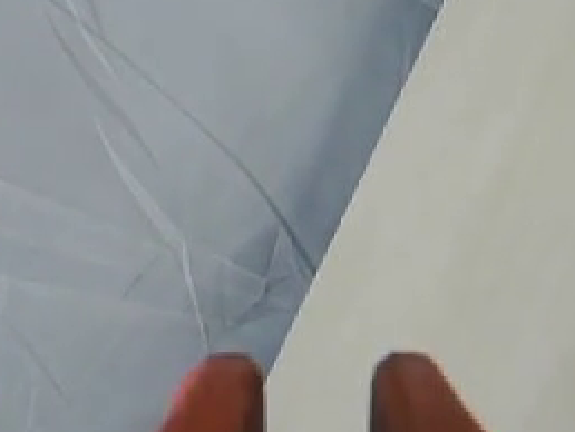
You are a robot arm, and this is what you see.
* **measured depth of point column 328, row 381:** 64.9 centimeters
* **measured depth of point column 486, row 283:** 55.7 centimeters
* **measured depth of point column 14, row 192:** 70.0 centimeters
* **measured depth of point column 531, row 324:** 51.4 centimeters
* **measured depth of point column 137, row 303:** 74.3 centimeters
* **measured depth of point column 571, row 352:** 48.2 centimeters
